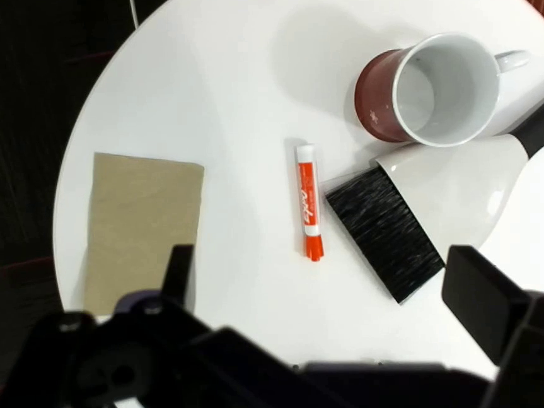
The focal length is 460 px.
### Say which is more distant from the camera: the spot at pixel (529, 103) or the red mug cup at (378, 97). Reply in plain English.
The spot at pixel (529, 103) is further.

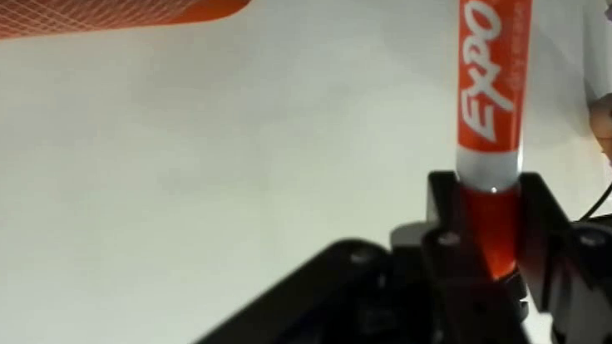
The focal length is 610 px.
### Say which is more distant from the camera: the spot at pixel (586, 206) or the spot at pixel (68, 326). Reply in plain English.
The spot at pixel (586, 206) is further.

